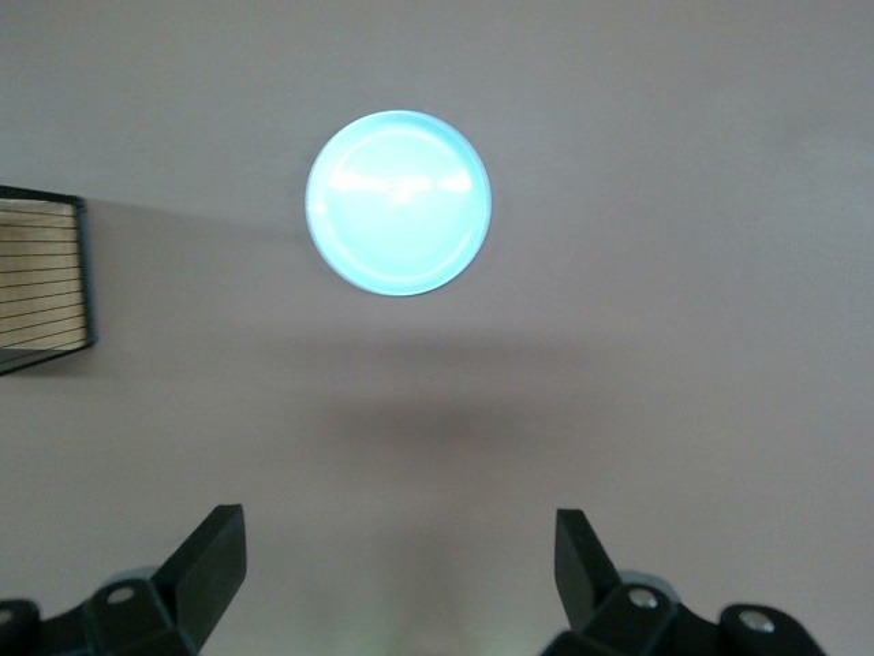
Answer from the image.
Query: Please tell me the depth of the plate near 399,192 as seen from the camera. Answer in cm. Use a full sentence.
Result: The camera is separated from the plate near 399,192 by 55.5 centimeters.
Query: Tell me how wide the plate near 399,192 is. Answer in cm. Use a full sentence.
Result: From the image, the width of the plate near 399,192 is estimated at 19.1 centimeters.
